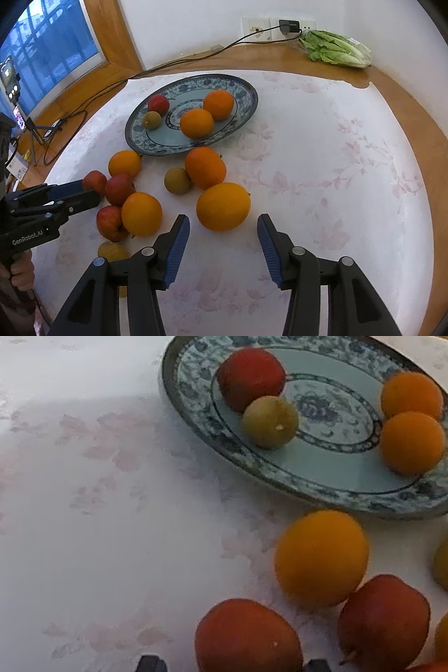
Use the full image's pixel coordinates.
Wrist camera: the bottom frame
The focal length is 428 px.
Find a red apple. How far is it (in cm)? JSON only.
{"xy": [248, 651], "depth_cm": 11.3}
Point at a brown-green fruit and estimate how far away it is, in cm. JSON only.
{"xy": [270, 422], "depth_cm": 17.4}
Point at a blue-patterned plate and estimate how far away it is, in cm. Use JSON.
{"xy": [443, 492], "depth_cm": 18.5}
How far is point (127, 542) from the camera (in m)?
0.15
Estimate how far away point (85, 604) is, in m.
0.14
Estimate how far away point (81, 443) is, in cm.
17.9
